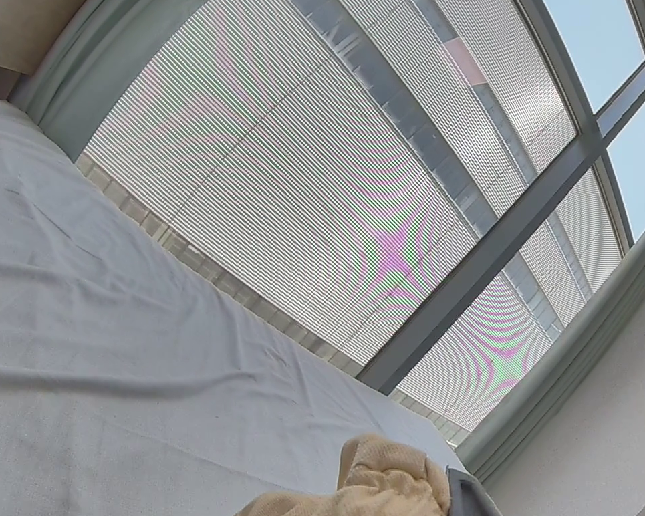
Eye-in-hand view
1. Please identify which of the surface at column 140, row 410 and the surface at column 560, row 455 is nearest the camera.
the surface at column 140, row 410
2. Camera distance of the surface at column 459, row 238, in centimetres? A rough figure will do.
144 cm
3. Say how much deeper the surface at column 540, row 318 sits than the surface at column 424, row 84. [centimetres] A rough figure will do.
37 cm
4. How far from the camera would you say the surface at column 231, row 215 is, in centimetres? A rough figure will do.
118 cm
